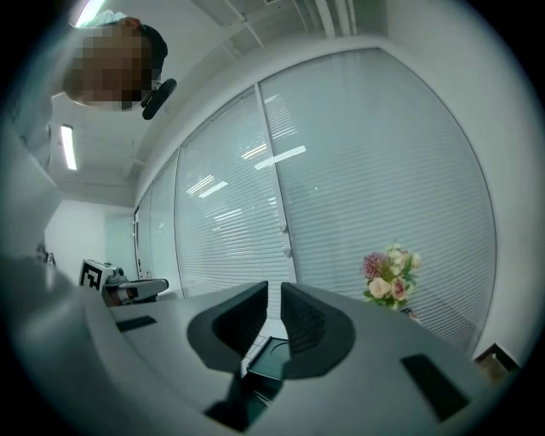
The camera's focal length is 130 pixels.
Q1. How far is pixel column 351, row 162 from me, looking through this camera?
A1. Approximately 0.468 m

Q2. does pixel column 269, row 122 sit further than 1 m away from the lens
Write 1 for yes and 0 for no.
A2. 0

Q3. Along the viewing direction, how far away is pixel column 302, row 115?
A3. Approximately 0.584 m

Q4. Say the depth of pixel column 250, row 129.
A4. Approximately 0.741 m

